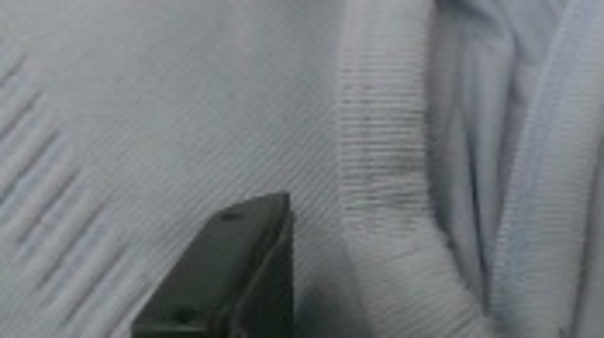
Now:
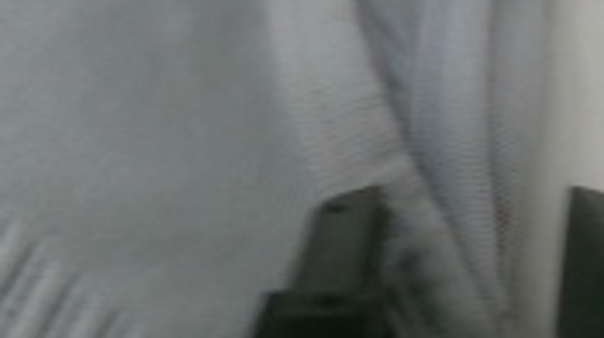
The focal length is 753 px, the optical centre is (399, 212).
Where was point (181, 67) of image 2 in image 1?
[484, 102]
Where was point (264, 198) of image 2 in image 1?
[566, 247]
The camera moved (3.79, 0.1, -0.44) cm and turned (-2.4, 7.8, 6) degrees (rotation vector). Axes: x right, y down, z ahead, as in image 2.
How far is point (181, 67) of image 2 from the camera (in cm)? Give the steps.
In image 1: (484, 102)
Lens distortion: small
Without the rotation = (484, 102) rotated by (2.4, -7.8, -6) degrees = (368, 67)
Shift in x = 368 − 181 = 187 px
Pixels from centre = 368 − 399 = -31 px
Depth = (focal length × move right − pixels from centre × move ahead) ÷ shift = (753 × 3.79 − (-31) × (-0.44)) ÷ 187 = (2853.87 − 13.64) ÷ 187 = 2840.23 ÷ 187 = 15.2 cm
